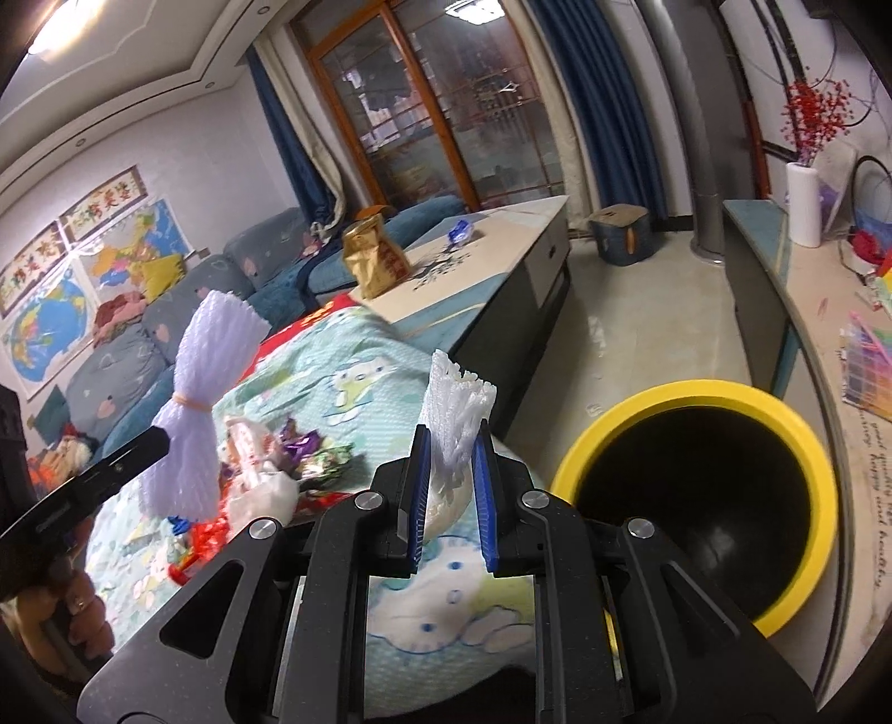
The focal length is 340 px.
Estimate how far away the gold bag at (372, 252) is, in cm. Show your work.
True span ≈ 17.7 cm
Edge pixels: (347, 267), (392, 241)
Apparent span = √((392 - 347)² + (267 - 241)²) = 52 px
Distance = focal length · true span / apparent span = 340 · 17.7 / 52 = 115.7 cm
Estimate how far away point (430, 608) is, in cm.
16.6
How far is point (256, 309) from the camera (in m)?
2.001
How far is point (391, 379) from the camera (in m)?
0.381
